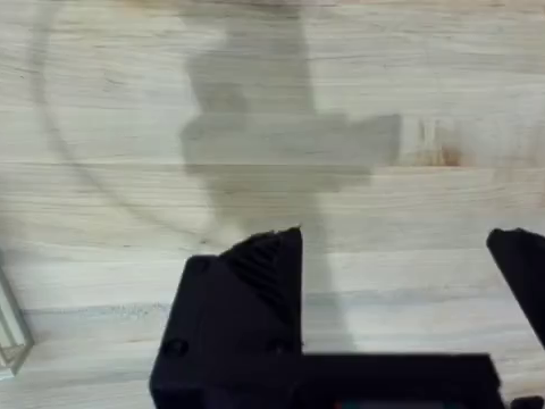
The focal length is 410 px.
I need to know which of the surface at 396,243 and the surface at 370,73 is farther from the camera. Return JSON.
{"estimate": "surface at 396,243"}

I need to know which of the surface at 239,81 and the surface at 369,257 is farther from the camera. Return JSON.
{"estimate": "surface at 369,257"}

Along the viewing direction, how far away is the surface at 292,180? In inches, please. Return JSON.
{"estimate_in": 15.2}

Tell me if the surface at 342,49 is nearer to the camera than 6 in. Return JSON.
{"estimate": false}

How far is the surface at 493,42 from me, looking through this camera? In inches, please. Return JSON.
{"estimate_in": 14.4}

